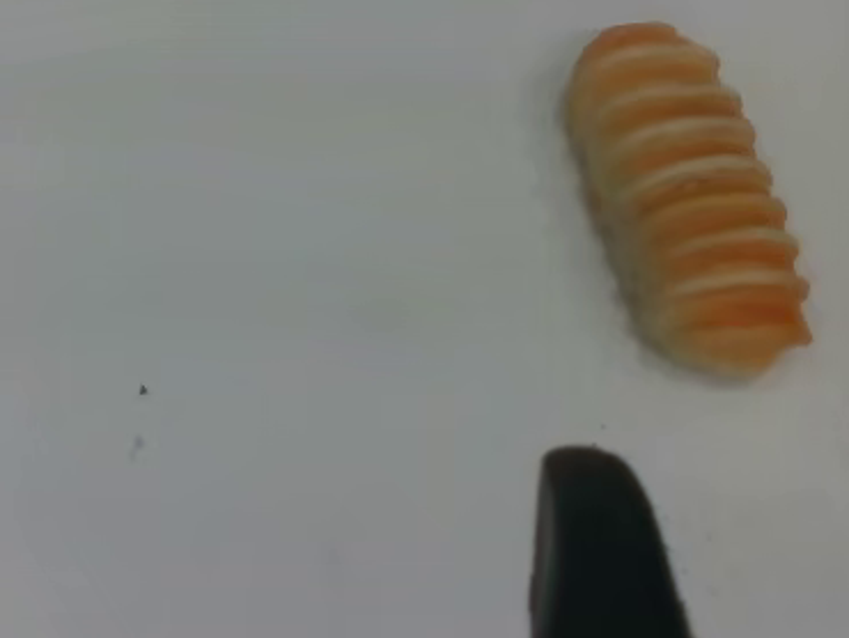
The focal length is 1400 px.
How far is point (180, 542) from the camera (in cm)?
48.7
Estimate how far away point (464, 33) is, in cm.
58.9
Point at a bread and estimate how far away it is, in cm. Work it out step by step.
Position in the image: (687, 212)
Edge pixels: (614, 29), (754, 373)
Span in pixels = sqrt((754 - 614)**2 + (373 - 29)**2) = 371 px
Actual span ~ 14.4 cm
Depth = focal length * actual span / span in pixels = 1400 * 14.4 / 371 = 54.3 cm
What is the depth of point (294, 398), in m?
0.512
